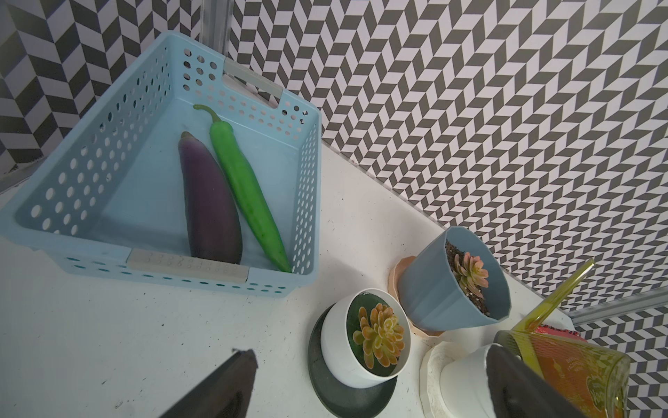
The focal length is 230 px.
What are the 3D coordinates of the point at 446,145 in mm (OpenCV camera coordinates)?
(188, -154, 483)

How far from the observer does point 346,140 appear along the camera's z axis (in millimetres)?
515

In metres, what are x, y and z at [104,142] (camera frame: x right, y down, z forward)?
(-0.249, -0.077, 0.233)

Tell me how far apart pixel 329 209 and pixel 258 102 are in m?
0.206

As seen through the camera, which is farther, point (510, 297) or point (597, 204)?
point (597, 204)

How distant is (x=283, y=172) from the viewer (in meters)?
0.416

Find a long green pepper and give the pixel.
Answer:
(246, 188)

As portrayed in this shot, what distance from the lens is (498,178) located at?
19.93 inches

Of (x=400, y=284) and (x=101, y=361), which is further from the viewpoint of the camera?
(x=400, y=284)

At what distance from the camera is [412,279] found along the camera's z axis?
37.0 cm

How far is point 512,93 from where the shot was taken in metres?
0.402

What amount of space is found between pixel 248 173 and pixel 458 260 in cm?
34.0

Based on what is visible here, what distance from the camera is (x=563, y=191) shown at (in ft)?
1.617

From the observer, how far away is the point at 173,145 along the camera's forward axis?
13.03 inches

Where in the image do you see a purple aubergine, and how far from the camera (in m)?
[207, 202], 0.277 m

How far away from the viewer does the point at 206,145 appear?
1.183 feet

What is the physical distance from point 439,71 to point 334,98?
0.638 feet

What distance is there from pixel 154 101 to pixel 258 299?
28.2 cm
